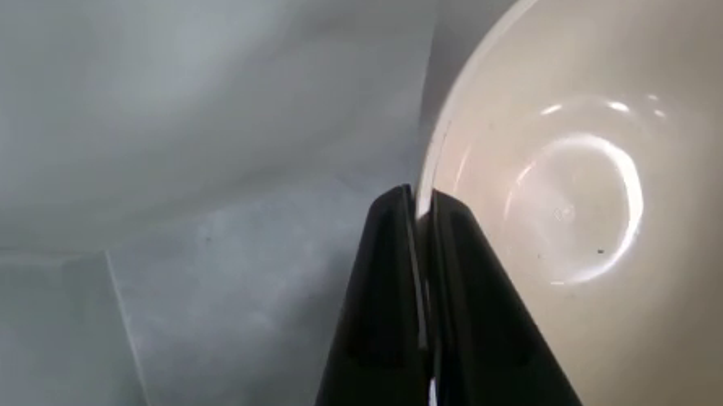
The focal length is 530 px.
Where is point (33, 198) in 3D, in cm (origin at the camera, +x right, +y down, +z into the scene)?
(-23.2, -0.2, 38.1)

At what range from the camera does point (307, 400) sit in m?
0.687

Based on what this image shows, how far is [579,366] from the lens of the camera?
16.8 cm

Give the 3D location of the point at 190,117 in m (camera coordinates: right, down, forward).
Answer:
(-0.106, -0.052, 0.335)

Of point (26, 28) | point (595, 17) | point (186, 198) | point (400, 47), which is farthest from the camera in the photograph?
point (186, 198)

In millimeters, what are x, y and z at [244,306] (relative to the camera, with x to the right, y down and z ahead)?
(-155, 137, 701)

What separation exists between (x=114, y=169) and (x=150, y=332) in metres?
0.387

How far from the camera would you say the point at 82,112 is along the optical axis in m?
0.282

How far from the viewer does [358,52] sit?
0.321 m

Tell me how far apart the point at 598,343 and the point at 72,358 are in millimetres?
582

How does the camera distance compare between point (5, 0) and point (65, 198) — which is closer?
point (5, 0)

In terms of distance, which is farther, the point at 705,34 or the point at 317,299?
the point at 317,299

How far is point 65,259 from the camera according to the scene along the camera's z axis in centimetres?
59.9

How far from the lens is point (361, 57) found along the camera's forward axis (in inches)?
12.99

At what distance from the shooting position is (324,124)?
0.438 metres

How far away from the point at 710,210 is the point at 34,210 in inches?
16.98

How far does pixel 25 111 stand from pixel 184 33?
3.61 inches

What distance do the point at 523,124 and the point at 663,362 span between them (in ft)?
0.296

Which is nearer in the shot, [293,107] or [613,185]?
[613,185]

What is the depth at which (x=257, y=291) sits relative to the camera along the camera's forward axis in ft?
2.305

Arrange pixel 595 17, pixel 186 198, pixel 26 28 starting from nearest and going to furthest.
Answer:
pixel 595 17 < pixel 26 28 < pixel 186 198

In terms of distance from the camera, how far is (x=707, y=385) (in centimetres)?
15.7

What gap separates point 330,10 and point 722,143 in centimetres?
17.9
